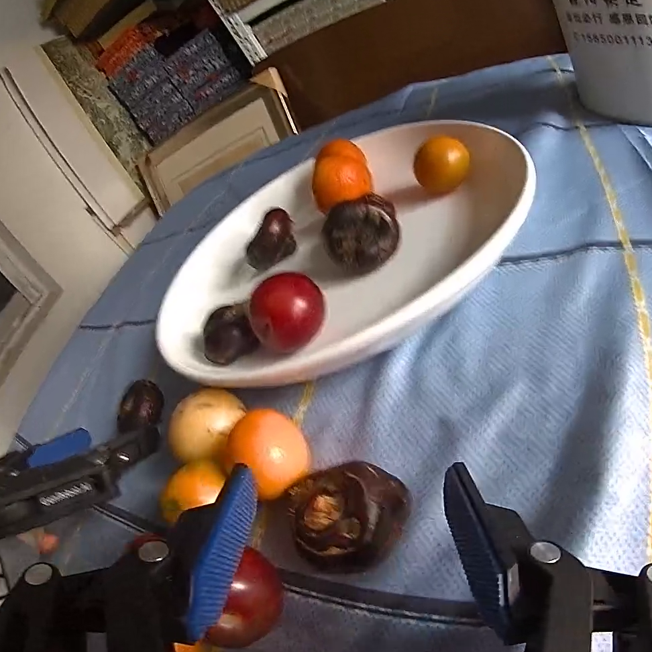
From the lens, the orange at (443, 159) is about 0.231 m away.
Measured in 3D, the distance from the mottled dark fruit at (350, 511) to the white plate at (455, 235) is 0.163 m.
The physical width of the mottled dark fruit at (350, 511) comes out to 0.042 m.
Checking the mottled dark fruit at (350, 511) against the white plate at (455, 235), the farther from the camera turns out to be the white plate.
